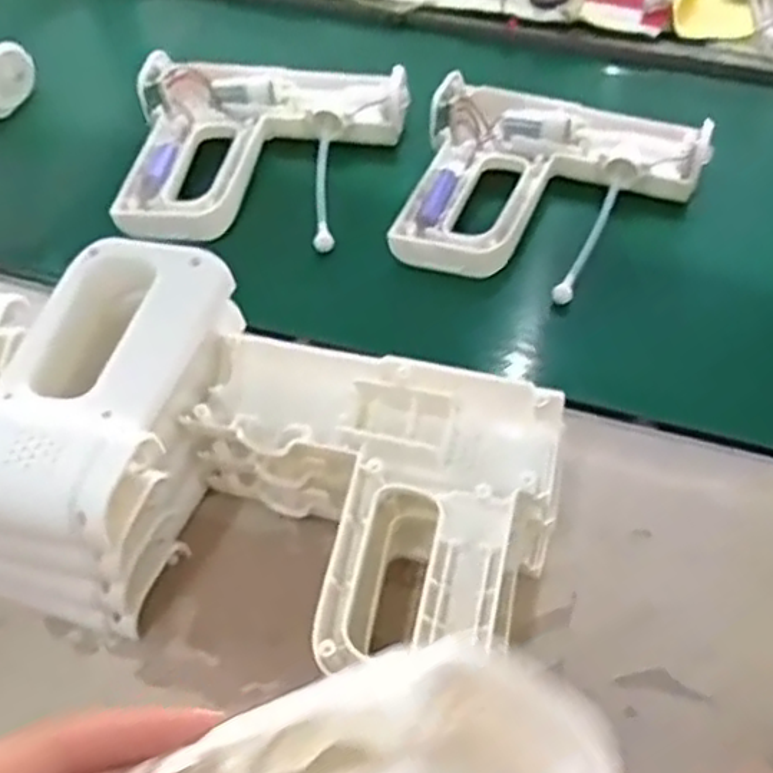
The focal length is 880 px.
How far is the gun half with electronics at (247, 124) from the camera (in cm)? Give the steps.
Opposite edges: (135, 86), (408, 107)
Real size ≈ 21.9 cm
Apparent size = √((408 - 135)² + (107 - 86)²) = 274 px
Distance from the camera = focal length · real size / apparent size = 880 · 21.9 / 274 = 70.3 cm
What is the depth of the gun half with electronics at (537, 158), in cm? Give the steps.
Opposite edges: (431, 103), (712, 156)
Real size ≈ 21.6 cm
Apparent size = √((712 - 431)² + (156 - 103)²) = 286 px
Distance from the camera = focal length · real size / apparent size = 880 · 21.6 / 286 = 66.5 cm
